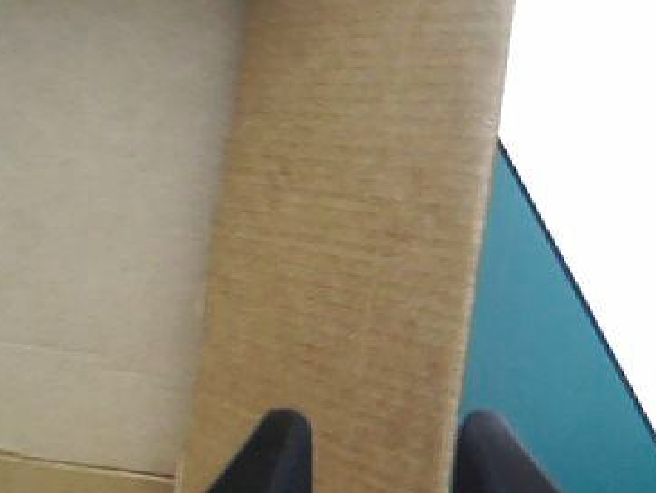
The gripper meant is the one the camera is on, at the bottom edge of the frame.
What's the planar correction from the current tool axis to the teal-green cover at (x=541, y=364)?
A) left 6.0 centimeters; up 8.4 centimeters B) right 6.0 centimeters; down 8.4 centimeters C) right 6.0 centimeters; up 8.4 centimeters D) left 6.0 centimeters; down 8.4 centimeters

B

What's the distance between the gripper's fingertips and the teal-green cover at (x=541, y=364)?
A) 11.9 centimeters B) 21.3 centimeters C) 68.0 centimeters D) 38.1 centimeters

B

